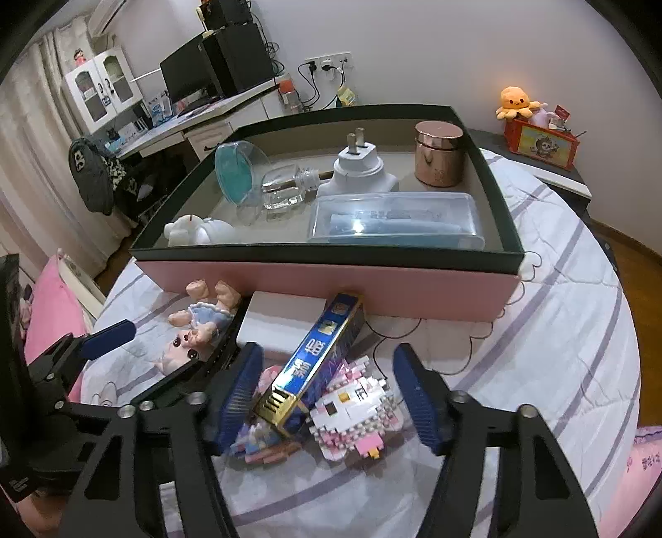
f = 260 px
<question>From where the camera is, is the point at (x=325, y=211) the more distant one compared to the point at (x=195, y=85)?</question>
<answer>no</answer>
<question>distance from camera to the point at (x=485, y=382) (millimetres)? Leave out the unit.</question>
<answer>112</answer>
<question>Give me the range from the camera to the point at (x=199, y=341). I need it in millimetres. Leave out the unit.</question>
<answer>127</answer>
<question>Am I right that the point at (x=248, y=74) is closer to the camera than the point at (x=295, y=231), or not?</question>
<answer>no</answer>
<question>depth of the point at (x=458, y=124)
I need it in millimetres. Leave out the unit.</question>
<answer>203</answer>
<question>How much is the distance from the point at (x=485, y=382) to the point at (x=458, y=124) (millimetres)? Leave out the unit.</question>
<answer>229</answer>
